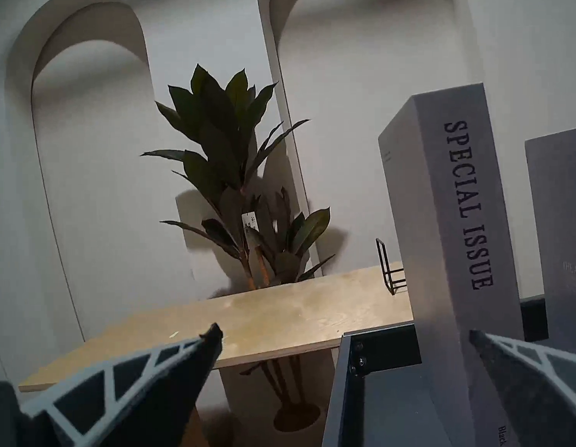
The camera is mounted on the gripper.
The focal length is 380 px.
The camera sees the spot at pixel (x=43, y=53) at a depth of 6 ft.
From where the picture was taken, the spot at pixel (x=285, y=109) is about 5 ft away.
The spot at pixel (x=534, y=87) appears at a camera distance of 4 ft.
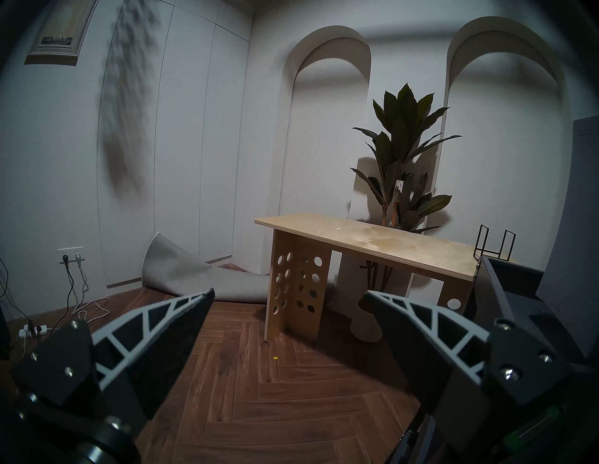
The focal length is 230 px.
The camera sees the spot at pixel (x=377, y=407) at a depth of 3 ft.
From where the picture was taken, the spot at pixel (x=183, y=99) is about 5 ft away.
The spot at pixel (x=230, y=255) appears at a camera distance of 8 ft.
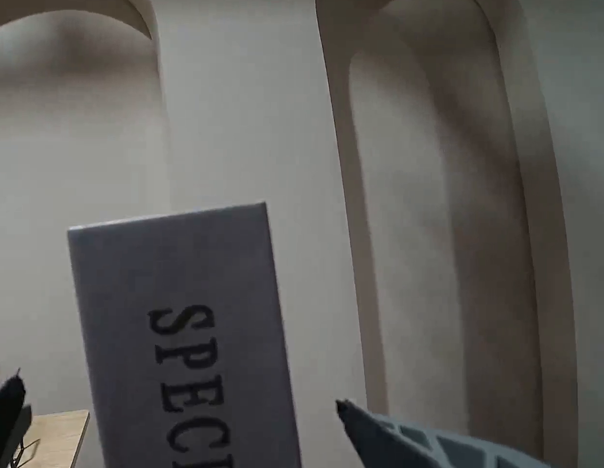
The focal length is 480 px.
The camera sees the spot at pixel (x=7, y=59) at a depth of 5 ft.
From where the picture was taken, the spot at pixel (x=596, y=410) is about 6 ft away.
The spot at pixel (x=21, y=131) appears at a camera distance of 5 ft.
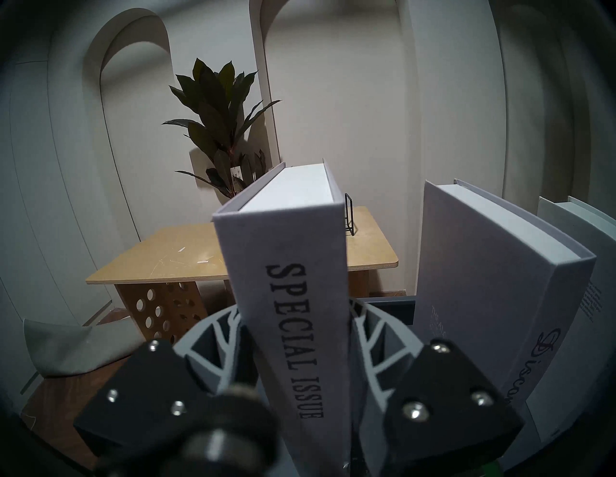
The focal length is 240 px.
The camera sees the spot at pixel (x=281, y=149) at a depth of 5 ft.
From where the picture was taken, the spot at pixel (x=280, y=47) is about 4 ft away.
The spot at pixel (x=289, y=160) appears at a camera distance of 5 ft.
